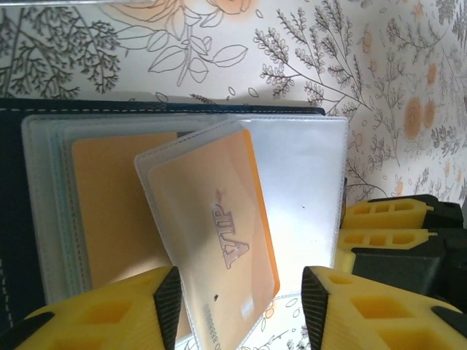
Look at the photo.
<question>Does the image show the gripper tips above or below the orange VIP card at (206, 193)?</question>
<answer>below</answer>
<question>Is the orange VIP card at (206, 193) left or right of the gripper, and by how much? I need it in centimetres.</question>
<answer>left by 1.3 cm</answer>
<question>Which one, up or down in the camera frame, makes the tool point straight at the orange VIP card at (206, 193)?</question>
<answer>up</answer>
